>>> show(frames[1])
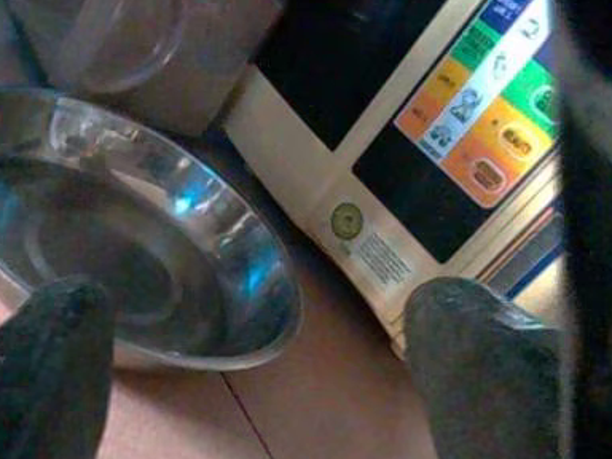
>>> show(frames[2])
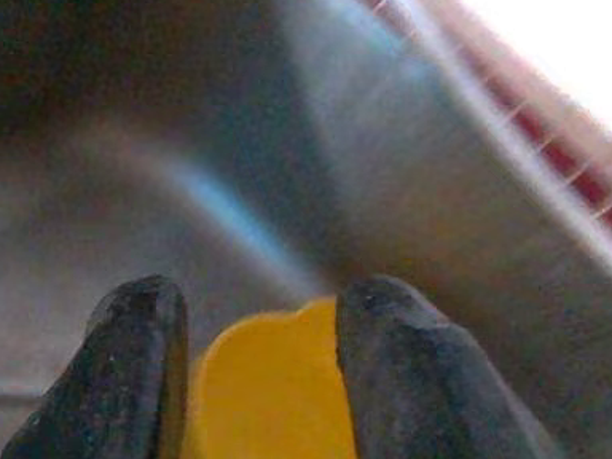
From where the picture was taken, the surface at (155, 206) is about 321 millimeters away.
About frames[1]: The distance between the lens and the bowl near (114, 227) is 287 millimeters.
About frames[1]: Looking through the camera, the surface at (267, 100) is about 384 millimeters away.
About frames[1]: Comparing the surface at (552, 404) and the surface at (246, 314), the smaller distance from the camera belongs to the surface at (552, 404).
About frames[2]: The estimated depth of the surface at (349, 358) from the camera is 88 millimeters.
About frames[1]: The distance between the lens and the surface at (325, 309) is 345 millimeters.
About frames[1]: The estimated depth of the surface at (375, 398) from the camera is 311 millimeters.
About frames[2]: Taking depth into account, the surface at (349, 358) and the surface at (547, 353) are 232 millimeters apart.
